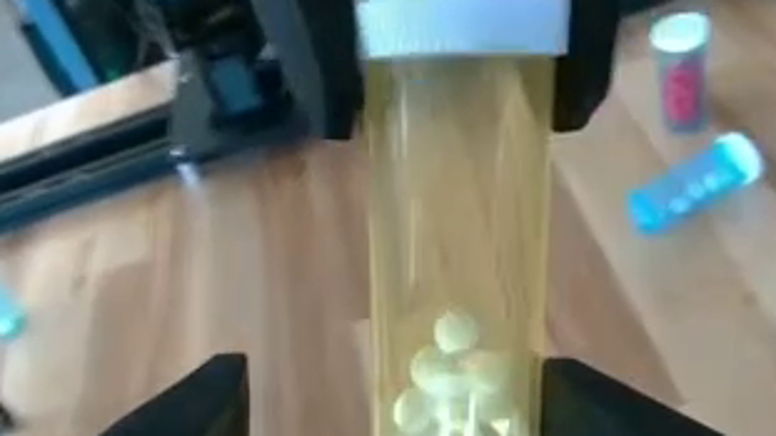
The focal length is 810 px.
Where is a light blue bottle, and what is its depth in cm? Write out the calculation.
Location: (709, 175)
Opposite edges: (631, 216), (754, 150)
Size in the image = √((754 - 631)² + (216 - 150)²) = 140 px
Real size ≈ 6.8 cm
Depth = focal length · real size / size in the image = 810 · 6.8 / 140 = 39.3 cm
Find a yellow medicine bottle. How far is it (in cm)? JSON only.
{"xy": [465, 48], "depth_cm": 10.7}
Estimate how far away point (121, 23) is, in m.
2.00
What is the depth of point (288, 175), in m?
0.55
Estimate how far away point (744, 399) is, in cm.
32.7
